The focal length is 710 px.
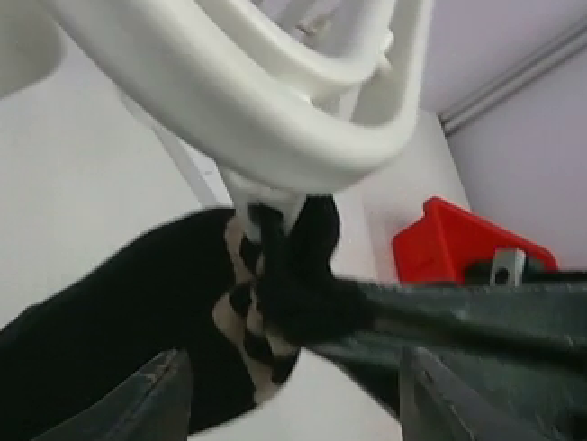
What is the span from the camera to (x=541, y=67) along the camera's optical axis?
3.422 ft

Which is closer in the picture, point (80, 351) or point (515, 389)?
point (515, 389)

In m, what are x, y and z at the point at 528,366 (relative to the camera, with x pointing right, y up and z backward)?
(0.060, -0.037, -0.176)

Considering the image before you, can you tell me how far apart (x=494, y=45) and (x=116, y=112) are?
23.38 inches

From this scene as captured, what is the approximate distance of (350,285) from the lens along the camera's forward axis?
18.1cm

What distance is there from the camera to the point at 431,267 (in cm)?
81.3

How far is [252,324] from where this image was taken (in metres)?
0.188

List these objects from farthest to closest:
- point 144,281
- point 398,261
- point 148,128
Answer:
point 398,261
point 148,128
point 144,281

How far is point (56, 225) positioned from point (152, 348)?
354 mm

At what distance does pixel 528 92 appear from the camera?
107.4 cm

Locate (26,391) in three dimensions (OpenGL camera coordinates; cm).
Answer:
(-8.9, -5.7, -22.8)

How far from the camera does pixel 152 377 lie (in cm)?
12.2

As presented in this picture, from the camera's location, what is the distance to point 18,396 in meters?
0.229

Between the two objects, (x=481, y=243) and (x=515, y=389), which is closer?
(x=515, y=389)

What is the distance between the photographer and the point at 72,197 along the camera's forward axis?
558 millimetres

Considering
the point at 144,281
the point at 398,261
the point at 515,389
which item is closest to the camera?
the point at 515,389

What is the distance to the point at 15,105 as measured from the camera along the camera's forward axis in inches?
22.12

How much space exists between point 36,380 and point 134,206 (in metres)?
0.380

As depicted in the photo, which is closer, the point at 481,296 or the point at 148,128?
the point at 481,296

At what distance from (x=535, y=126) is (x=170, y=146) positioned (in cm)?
62.6

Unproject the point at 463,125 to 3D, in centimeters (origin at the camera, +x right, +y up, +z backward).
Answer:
(27.2, 15.1, -114.4)

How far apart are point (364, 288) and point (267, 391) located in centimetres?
4.2

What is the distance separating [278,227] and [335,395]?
1.707 feet
